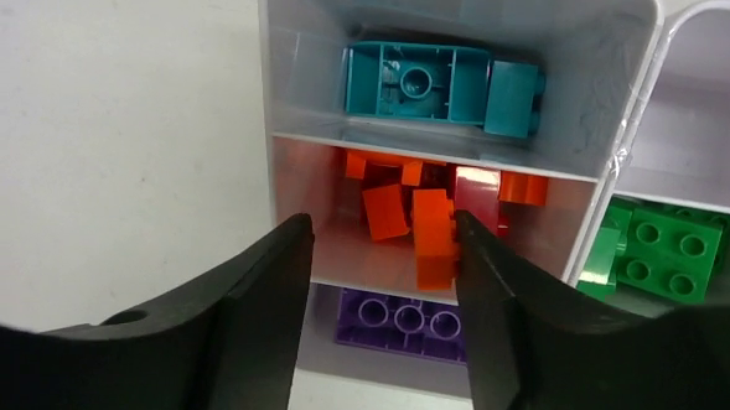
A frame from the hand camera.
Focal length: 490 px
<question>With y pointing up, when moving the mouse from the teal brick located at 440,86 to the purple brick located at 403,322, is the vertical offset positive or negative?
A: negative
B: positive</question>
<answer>A: negative</answer>
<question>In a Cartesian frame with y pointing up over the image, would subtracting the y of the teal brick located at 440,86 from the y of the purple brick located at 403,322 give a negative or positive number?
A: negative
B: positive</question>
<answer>A: negative</answer>
